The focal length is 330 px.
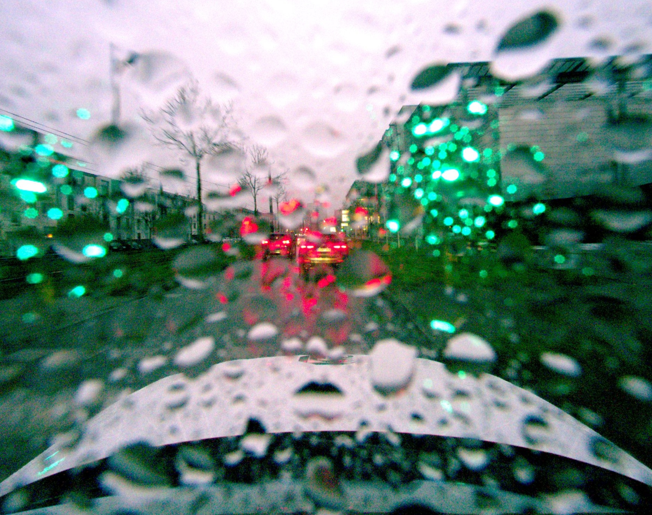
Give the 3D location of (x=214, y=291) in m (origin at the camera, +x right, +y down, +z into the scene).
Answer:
(-2.97, 0.88, 8.96)

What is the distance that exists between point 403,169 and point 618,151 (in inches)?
970

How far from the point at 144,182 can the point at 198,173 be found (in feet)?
57.0

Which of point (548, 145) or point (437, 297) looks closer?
point (437, 297)

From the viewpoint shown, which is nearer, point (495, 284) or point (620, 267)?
point (495, 284)

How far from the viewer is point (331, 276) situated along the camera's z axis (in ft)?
38.3

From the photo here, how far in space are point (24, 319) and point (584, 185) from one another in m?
43.6

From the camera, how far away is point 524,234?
23.5 meters

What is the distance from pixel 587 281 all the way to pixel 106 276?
15.2 m

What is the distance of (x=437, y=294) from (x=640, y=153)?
41.2m

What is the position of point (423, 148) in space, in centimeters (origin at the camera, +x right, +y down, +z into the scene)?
(182, -201, 607)

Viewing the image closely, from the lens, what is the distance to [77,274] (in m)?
13.7

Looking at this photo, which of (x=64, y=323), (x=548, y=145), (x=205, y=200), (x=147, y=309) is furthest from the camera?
(x=548, y=145)

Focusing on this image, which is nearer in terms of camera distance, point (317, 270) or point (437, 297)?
point (437, 297)

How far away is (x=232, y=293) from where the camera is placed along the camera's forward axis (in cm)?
877

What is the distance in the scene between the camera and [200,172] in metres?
15.7

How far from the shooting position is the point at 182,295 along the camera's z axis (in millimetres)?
8431

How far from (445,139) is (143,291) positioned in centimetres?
816

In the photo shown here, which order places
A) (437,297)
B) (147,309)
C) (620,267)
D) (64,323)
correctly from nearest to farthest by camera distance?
(64,323)
(147,309)
(437,297)
(620,267)

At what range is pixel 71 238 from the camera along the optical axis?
162 feet

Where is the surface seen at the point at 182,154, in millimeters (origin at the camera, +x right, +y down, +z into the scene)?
(-7189, -5084, 16238)

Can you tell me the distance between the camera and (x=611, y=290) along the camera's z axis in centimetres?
737

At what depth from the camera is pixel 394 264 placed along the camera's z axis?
14615 mm
